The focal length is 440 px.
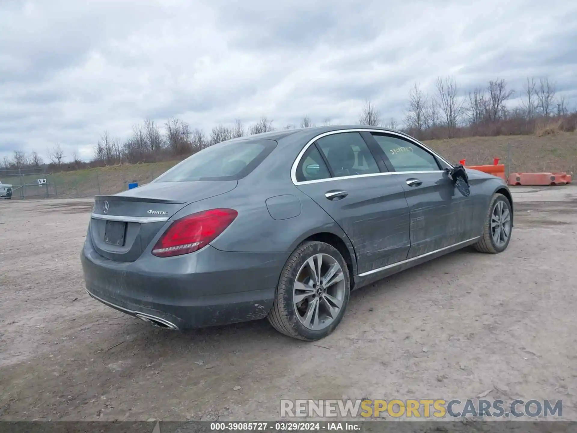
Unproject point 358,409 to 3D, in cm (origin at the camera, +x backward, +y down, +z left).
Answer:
(-232, 103, -37)

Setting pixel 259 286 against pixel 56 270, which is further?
pixel 56 270

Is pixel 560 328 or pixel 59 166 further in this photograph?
pixel 59 166

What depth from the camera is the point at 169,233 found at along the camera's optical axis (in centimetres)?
269

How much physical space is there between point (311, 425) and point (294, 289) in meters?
0.95

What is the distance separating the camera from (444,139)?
32906 millimetres

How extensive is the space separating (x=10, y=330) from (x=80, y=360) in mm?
1122

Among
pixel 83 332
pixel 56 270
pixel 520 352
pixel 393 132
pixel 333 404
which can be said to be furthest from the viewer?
pixel 56 270

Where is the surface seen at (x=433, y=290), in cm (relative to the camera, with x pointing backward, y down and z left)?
(-412, 69, -137)

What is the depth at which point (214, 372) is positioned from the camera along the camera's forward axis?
2809 mm

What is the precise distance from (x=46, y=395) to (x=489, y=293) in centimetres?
354

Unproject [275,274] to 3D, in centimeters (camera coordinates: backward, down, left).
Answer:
(-287, 38, 9)

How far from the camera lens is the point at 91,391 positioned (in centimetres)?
265

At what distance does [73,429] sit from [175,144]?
54.2m

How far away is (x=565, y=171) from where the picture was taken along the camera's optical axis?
74.7 ft

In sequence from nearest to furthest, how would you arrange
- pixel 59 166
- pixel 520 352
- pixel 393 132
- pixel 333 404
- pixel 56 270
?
pixel 333 404
pixel 520 352
pixel 393 132
pixel 56 270
pixel 59 166

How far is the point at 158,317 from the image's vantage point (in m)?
2.73

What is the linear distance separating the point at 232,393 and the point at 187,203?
118 cm

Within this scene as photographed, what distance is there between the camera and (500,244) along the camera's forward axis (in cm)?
530

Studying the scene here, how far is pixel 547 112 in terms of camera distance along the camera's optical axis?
41.9m

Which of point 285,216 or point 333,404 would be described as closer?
point 333,404

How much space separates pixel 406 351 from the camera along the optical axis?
2928 millimetres

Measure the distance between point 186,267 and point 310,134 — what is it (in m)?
1.61
